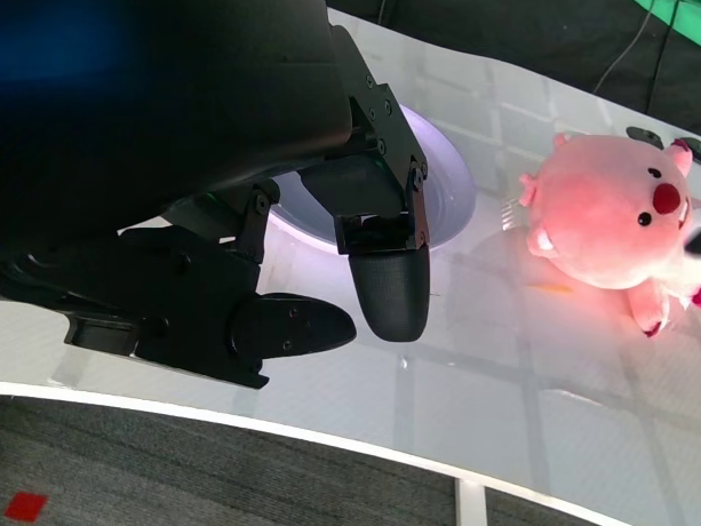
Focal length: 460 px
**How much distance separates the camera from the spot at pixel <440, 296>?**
32.7 cm.

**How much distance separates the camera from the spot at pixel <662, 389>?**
33.3 cm.

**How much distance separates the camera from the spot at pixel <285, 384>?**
25.5 cm.

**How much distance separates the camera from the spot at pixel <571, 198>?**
32.7 cm.

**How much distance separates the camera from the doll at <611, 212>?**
31.3 cm.

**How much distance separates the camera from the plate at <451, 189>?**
37.4 cm.

